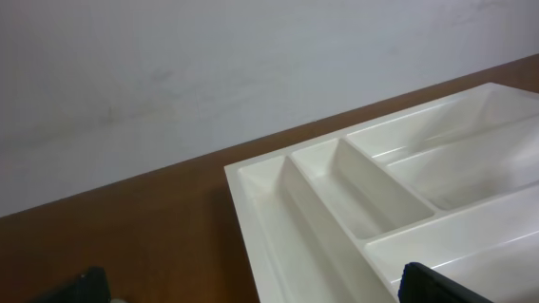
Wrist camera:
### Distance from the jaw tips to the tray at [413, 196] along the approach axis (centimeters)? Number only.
19.0

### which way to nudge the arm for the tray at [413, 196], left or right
right

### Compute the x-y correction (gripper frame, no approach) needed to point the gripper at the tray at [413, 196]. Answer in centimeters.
right: 15.3, down: 8.2

